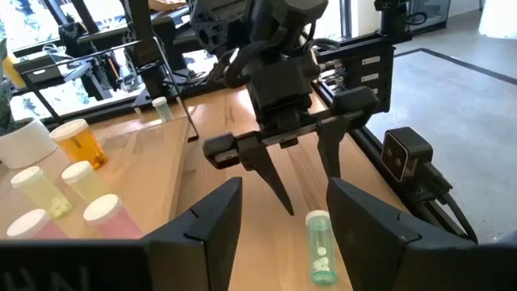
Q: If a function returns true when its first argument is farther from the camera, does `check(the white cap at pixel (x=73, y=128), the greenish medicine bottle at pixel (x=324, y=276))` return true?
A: yes
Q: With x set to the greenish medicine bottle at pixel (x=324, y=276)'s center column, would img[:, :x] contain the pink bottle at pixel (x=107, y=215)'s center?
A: yes
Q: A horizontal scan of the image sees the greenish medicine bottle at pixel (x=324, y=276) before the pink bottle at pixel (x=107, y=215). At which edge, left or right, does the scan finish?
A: left
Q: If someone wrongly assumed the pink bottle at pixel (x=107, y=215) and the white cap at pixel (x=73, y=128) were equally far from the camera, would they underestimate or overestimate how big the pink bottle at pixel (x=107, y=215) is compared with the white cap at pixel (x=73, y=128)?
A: overestimate
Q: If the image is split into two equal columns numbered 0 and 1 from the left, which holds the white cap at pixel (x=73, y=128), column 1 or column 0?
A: column 0
